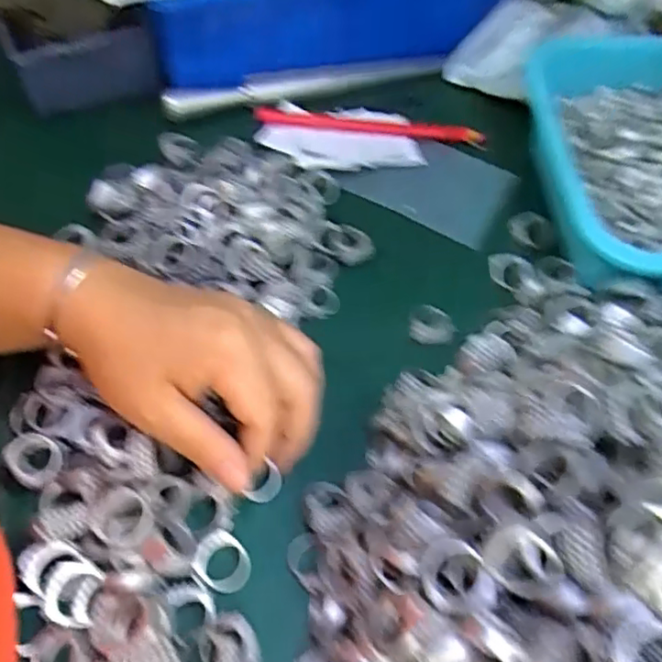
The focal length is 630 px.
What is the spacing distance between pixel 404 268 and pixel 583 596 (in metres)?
0.224

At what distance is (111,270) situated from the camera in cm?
28.9

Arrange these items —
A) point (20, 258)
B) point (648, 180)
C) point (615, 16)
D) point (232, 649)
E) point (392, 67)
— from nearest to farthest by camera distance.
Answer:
1. point (232, 649)
2. point (20, 258)
3. point (648, 180)
4. point (615, 16)
5. point (392, 67)

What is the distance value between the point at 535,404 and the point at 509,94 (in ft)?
0.987

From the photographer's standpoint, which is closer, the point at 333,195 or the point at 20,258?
the point at 20,258

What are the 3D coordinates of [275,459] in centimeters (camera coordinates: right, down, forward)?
(-2.7, 6.3, 30.6)

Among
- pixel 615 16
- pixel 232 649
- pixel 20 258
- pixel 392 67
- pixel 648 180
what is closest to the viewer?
pixel 232 649

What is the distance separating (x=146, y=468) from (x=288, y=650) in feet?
0.333

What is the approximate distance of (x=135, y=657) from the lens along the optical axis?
23.6cm

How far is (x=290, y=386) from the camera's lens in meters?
0.290

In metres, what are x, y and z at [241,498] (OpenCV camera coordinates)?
(-0.043, 0.080, 0.302)

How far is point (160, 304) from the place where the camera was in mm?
274

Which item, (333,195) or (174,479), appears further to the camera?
(333,195)

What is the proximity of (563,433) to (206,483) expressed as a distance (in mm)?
161

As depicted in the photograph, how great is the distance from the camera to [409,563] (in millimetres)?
235

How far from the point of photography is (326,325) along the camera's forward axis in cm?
36.5

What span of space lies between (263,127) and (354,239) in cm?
11.9

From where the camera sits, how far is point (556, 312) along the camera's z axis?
33.9 centimetres

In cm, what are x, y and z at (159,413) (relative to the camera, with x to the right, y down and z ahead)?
(-7.3, 3.5, 26.8)

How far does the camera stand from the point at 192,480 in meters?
0.298

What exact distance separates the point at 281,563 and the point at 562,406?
0.148 meters

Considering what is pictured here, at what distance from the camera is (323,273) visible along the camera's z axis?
38.0 centimetres

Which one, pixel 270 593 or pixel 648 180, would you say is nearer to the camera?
pixel 270 593
